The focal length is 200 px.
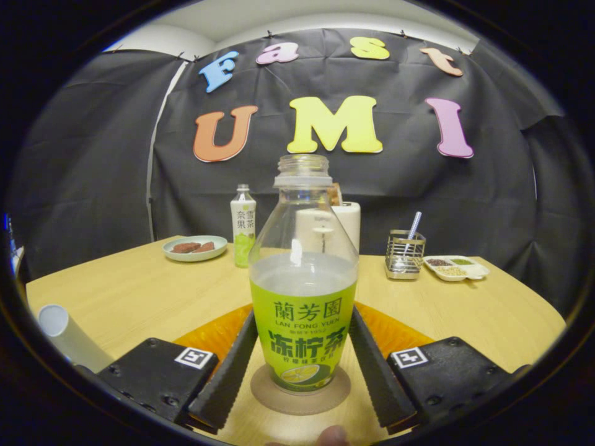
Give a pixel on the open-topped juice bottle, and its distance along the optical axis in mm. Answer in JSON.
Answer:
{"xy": [303, 291], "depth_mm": 97}

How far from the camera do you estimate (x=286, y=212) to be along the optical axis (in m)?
0.11

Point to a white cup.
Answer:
(66, 335)

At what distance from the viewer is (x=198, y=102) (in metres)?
0.71

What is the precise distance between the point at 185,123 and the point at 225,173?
440 millimetres

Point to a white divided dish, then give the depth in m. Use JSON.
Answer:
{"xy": [457, 267], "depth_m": 0.311}

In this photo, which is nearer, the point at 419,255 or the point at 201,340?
the point at 201,340

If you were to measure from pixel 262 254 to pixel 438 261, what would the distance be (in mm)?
433

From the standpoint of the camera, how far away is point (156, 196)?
2.660 ft

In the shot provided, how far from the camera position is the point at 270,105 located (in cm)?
62.7

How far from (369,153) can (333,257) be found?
22.15 inches

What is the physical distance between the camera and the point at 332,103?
0.57 m

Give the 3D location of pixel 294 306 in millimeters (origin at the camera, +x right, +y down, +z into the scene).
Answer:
(-2, 50, 96)

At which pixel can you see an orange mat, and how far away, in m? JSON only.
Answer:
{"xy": [207, 338], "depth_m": 0.089}

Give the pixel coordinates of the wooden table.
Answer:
(139,297)

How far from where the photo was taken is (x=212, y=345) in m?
0.08

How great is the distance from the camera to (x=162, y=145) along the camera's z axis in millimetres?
769

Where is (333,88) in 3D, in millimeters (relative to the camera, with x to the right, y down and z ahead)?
(123, -560, 549)

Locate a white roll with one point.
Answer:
(347,227)

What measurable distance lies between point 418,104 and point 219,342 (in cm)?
79.3

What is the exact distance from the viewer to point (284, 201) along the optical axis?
117 mm

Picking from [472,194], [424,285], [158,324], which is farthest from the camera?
[472,194]
